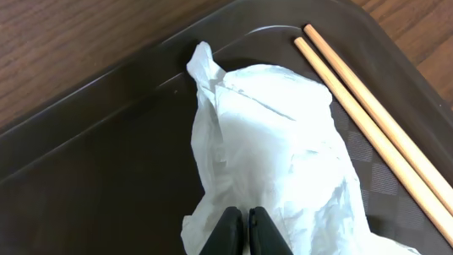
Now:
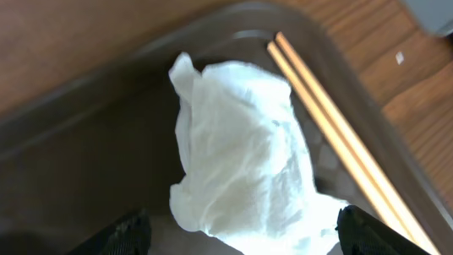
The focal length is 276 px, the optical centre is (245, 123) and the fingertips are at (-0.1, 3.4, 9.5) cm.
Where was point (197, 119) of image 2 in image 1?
[218, 131]
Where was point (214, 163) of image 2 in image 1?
[240, 187]
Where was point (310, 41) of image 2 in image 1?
[351, 29]
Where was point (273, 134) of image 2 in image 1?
[314, 153]
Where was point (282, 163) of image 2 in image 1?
[328, 193]
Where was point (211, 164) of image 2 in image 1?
[237, 188]
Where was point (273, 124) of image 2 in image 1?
[313, 142]
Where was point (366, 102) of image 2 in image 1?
[430, 102]
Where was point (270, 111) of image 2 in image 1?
[308, 124]
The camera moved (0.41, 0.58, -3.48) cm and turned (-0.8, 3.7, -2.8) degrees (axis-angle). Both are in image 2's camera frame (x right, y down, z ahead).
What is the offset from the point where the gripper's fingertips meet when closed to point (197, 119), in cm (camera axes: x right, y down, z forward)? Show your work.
In image 1: (218, 131)
Lens distortion: small
With the camera's turn undone = (218, 131) rotated by (0.8, -3.7, 2.8) degrees = (200, 125)
Shift in y = 125 - 119 = 6 px, too small to triangulate
Estimated depth ~ 13.6 cm
Right of the camera = (x - centre x) * depth / focal length = (197 - 245) * 13.6 / 276 = -2.4 cm
Down from the camera = (y - centre y) * depth / focal length = (119 - 123) * 13.6 / 276 = -0.2 cm
From the fingertips = (right, down, depth) - fingertips = (-2.4, -0.2, 13.6) - (-0.1, 3.4, 9.5) = (-2.3, -3.6, 4.1) cm
Would closing now pinch that exact spot? no
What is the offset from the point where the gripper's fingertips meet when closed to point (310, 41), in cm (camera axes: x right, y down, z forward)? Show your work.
In image 1: (351, 29)
Lens distortion: small
With the camera's turn undone = (351, 29) rotated by (0.8, -3.7, 2.8) degrees = (336, 32)
Shift in x = 336 - 310 = 26 px
Pixels from centre = 336 - 245 = 91 px
Depth = (focal length * move right - pixels from centre * move ahead) / shift = (276 * 0.41 - 91 * (-3.48)) / 26 = (113.16 - (-316.68)) / 26 = 429.84 / 26 = 16.5 cm
Right of the camera = (x - centre x) * depth / focal length = (310 - 245) * 16.5 / 276 = 3.9 cm
Down from the camera = (y - centre y) * depth / focal length = (41 - 123) * 16.5 / 276 = -4.9 cm
From the fingertips = (right, down, depth) - fingertips = (3.9, -4.9, 16.5) - (-0.1, 3.4, 9.5) = (4.0, -8.3, 7.0) cm
Would closing now pinch that exact spot? no
